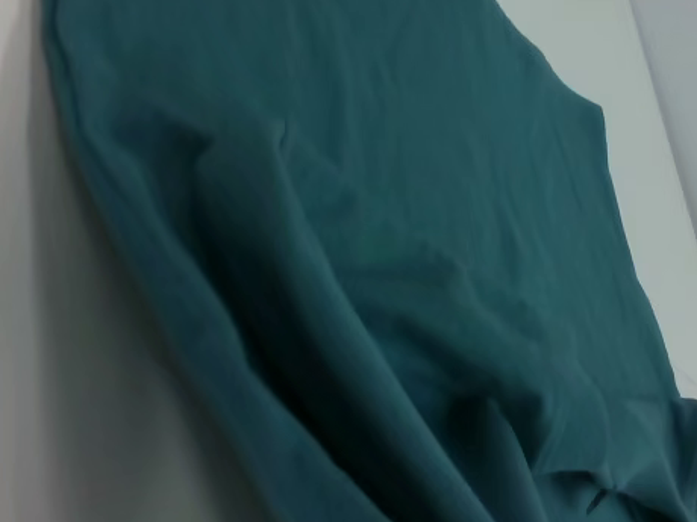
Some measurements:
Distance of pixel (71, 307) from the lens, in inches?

8.8 in

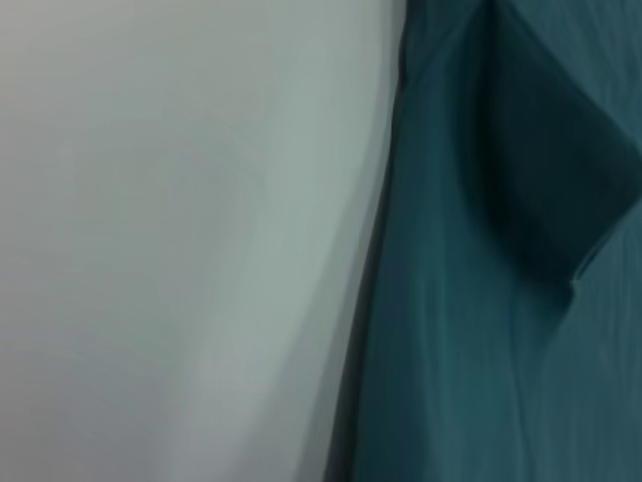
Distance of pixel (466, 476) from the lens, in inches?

10.7 in

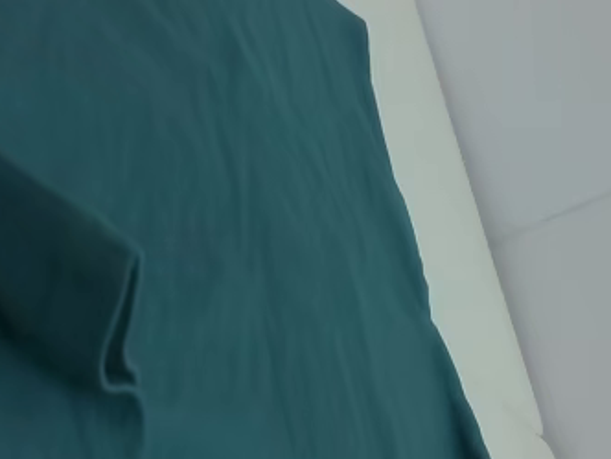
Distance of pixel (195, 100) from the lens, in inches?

20.3 in

